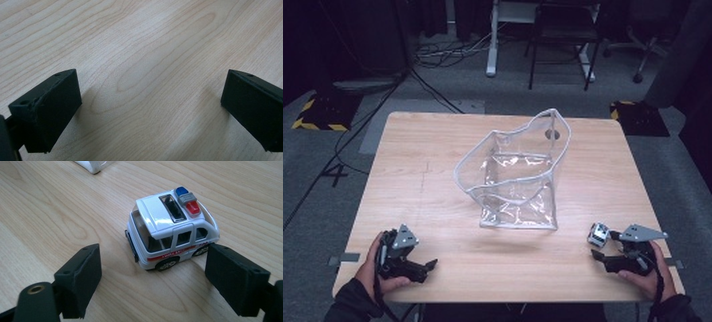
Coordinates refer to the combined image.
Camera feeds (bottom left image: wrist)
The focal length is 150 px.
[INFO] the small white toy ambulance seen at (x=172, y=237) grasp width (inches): 2
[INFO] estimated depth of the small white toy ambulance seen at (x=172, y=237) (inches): 3
